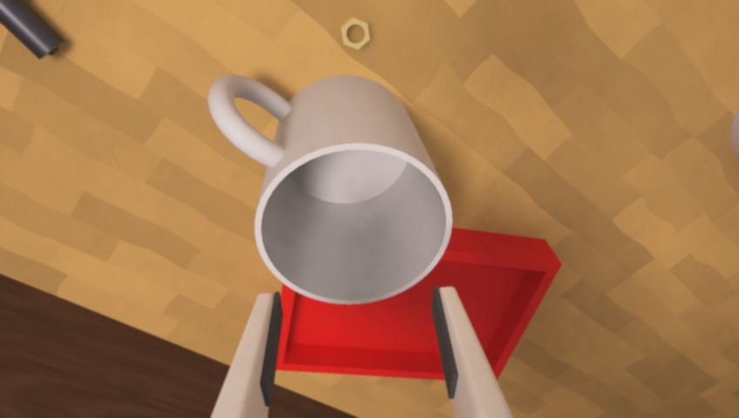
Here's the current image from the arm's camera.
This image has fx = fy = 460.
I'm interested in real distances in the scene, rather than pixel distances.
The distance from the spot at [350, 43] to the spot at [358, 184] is 8 cm.
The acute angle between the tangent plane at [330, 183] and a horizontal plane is 0°.
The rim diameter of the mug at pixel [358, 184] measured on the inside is 7 cm.
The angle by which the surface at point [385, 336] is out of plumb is 90°.
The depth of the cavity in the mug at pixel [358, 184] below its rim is 8 cm.
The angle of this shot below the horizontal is 56°.
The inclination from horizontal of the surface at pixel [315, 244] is 89°.
